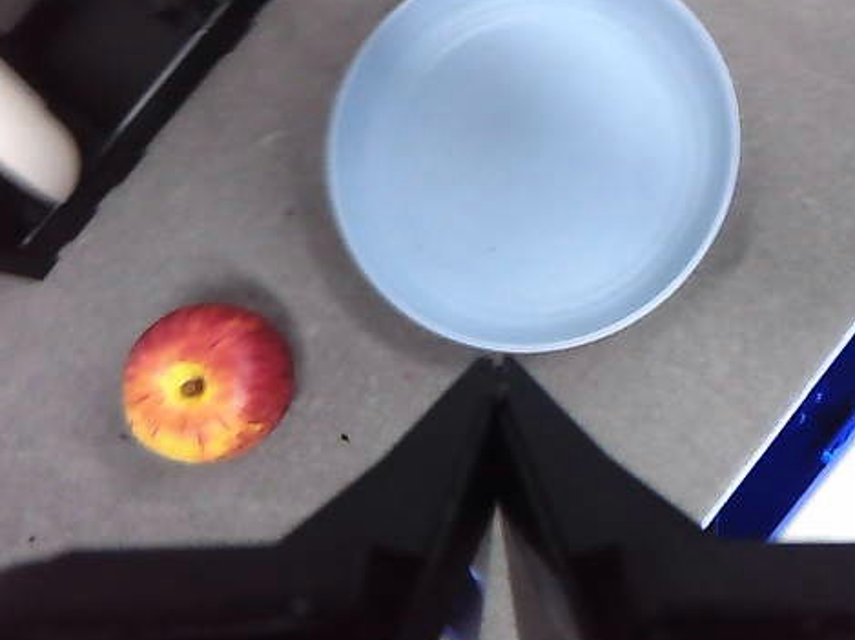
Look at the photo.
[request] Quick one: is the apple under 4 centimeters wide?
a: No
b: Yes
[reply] a
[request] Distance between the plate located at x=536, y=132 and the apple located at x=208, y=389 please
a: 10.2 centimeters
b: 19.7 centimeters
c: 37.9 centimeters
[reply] b
